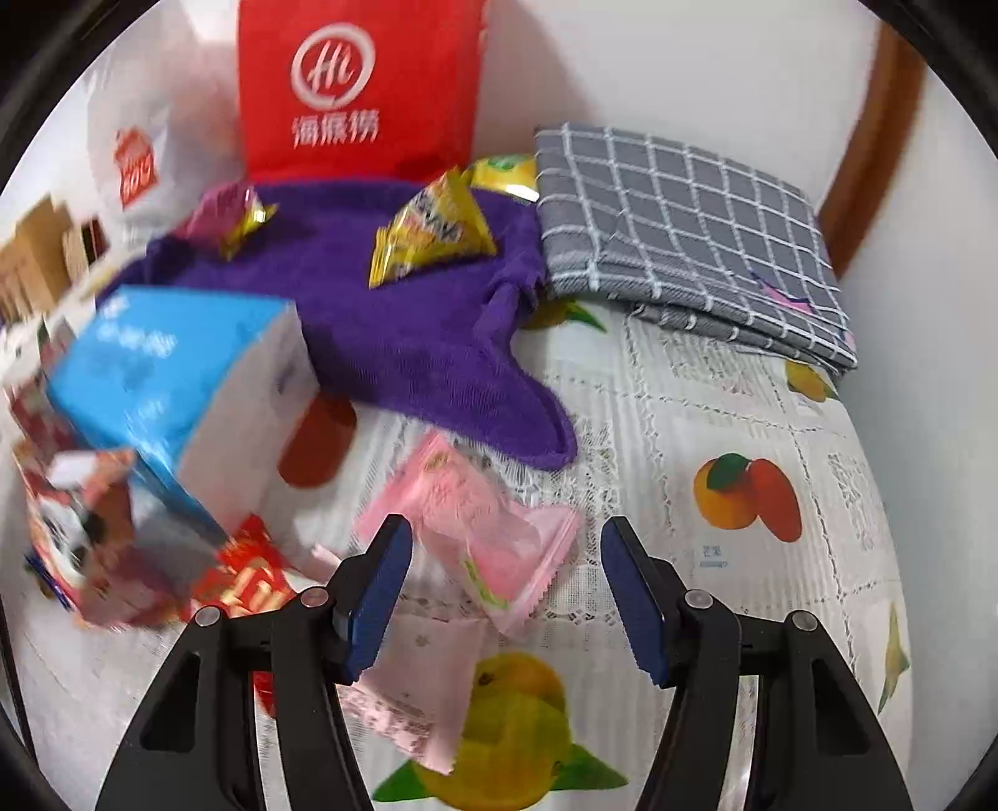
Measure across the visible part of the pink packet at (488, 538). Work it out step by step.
Real size ≈ 7.1 cm
Edges: (393, 475), (551, 580)
Apparent size = √((551 - 393)² + (580 - 475)²) = 190 px
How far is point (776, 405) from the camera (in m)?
0.22
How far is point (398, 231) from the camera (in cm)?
22.4
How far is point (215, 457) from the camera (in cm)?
10.7
